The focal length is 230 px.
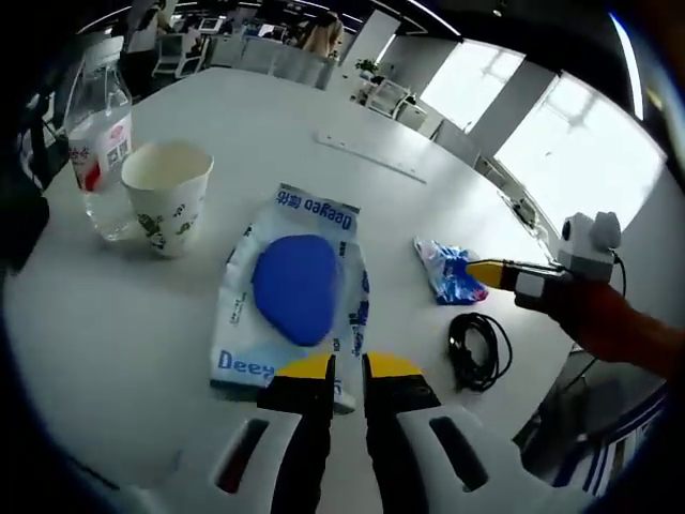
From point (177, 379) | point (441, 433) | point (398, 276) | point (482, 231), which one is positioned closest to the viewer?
point (441, 433)

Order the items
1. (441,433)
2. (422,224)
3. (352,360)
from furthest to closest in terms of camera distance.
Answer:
(422,224) → (352,360) → (441,433)

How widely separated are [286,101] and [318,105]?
11.5 centimetres

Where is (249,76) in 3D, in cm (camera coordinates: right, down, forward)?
(-36.4, -65.6, 57.6)

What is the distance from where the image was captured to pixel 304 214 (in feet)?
0.78

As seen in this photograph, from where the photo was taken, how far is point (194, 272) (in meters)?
0.16

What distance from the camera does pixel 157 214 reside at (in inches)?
4.29

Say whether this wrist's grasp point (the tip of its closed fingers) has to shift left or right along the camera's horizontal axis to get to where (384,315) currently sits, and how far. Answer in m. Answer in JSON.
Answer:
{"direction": "right", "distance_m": 0.038}

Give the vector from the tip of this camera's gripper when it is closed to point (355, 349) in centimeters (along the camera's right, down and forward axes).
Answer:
(0.8, 2.7, 5.1)

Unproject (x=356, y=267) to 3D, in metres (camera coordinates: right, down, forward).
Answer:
(0.008, 0.012, 0.229)

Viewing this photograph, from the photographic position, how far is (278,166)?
0.29m

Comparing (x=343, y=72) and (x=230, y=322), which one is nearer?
(x=230, y=322)

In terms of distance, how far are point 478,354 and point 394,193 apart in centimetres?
30.3

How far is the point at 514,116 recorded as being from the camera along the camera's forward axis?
1.92m

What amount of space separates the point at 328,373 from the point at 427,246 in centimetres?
26.4

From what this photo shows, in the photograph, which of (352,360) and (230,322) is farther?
(352,360)

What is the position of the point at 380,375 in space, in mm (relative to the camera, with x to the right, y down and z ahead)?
(13, 51, 86)

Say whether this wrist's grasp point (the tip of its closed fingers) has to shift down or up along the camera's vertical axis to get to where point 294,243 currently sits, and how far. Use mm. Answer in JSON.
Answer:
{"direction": "up", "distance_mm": 61}

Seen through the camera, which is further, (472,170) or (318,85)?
(472,170)

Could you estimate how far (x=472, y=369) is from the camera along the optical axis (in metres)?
0.21

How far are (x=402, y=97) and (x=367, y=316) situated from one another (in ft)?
11.39

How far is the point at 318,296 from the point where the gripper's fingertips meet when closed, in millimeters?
71

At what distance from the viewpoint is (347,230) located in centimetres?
25.5

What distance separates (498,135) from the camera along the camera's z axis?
2.18 m

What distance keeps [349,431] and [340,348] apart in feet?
0.23

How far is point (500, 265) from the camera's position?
0.20m

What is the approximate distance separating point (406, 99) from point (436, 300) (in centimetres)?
344.7
